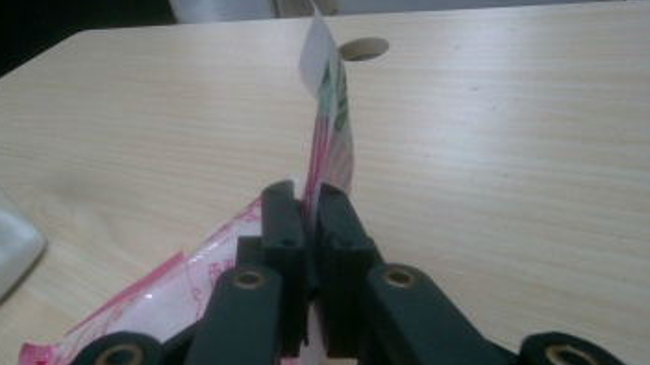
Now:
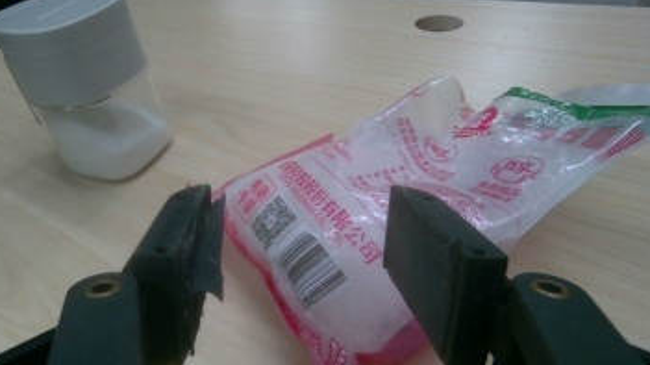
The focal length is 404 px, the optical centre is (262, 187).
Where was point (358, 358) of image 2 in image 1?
out of view
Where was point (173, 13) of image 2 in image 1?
[91, 69]
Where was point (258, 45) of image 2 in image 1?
[166, 101]
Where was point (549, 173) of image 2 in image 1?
hidden
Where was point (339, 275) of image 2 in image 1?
out of view
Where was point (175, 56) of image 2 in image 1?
[79, 126]
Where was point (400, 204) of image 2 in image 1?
on the gripper
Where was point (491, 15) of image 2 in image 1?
[420, 32]
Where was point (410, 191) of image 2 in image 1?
on the gripper
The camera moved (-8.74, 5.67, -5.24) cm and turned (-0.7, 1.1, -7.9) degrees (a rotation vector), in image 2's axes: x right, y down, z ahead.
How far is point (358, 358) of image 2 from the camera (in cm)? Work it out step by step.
Same point in image 1: out of view, so can't triangulate
Estimated depth ≈ 15.6 cm
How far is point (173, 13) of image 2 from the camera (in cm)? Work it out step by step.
Same point in image 1: (91, 69)
Lens distortion: small
Without the rotation = (91, 69) rotated by (0.7, -1.1, 7.9) degrees = (100, 39)
Parallax in x = 100 − 173 = -73 px
Pixels from centre = 100 − 262 = -162 px
Depth = (focal length × move right − pixels from centre × move ahead) / parallax = (404 × (-8.74) − (-162) × (-5.24)) / (-73) = (-3530.96 − 848.88) / (-73) = -4379.84 / (-73) = 60.0 cm
